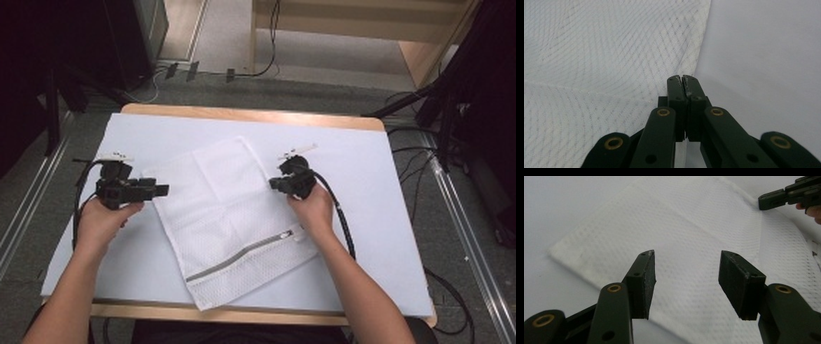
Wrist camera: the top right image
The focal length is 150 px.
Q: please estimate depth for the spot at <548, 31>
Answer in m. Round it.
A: Depth: 0.18 m.
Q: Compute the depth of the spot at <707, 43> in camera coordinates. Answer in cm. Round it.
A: I'd estimate 13 cm.
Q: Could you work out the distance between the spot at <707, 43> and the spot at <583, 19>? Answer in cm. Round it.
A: Roughly 14 cm.
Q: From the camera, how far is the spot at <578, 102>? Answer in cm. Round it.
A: Close to 12 cm.
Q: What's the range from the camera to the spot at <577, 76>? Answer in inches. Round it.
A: Roughly 6 in.
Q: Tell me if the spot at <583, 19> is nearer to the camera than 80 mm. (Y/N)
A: N
